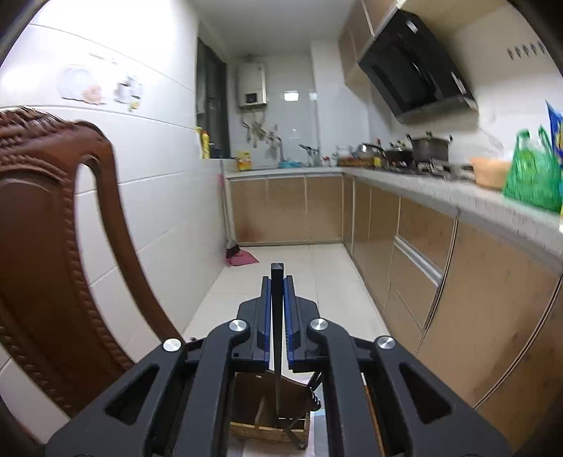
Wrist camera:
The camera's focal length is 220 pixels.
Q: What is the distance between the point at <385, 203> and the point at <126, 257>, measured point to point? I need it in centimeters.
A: 111.9 centimetres
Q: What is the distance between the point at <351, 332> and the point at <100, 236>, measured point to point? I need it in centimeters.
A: 124.8 centimetres
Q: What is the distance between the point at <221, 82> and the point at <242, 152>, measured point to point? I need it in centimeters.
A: 92.9 centimetres
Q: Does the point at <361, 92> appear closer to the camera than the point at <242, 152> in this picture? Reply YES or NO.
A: YES
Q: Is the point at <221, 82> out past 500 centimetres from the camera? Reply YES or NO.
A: NO
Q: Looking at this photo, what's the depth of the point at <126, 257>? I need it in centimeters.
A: 28.6 centimetres
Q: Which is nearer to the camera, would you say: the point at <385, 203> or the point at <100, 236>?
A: the point at <100, 236>
